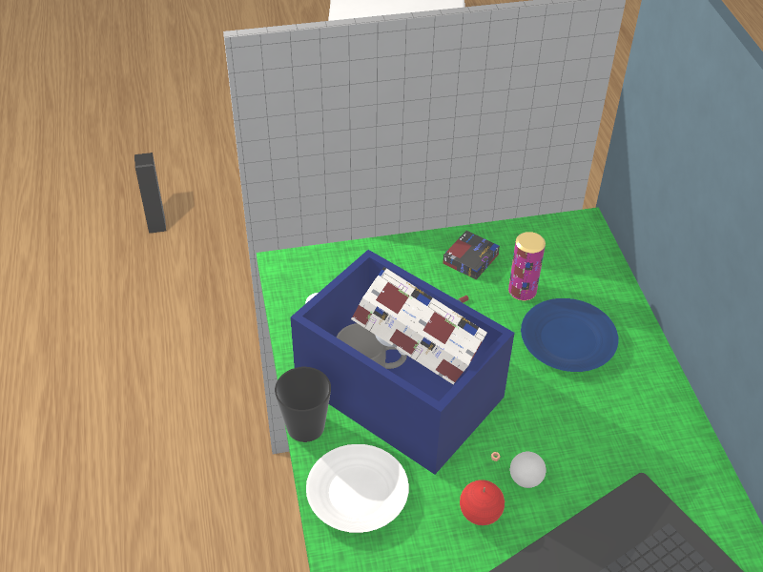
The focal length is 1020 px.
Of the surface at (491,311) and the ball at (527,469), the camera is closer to the ball at (527,469).
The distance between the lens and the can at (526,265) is 1.84 meters.
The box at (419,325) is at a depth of 1.59 meters.
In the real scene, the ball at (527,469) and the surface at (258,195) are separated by 0.79 meters, point to point.
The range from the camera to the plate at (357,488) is 1.62 meters.
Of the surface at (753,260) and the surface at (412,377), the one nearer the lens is the surface at (753,260).
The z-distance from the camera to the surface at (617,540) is 1.56 meters.
